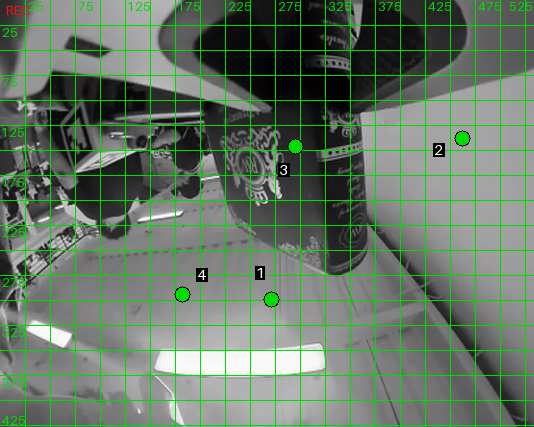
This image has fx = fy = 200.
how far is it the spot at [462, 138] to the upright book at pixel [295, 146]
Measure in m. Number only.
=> 1.40
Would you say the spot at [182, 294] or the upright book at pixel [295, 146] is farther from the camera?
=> spot at [182, 294]
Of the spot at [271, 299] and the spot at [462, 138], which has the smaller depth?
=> spot at [462, 138]
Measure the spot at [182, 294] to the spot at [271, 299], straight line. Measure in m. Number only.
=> 1.15
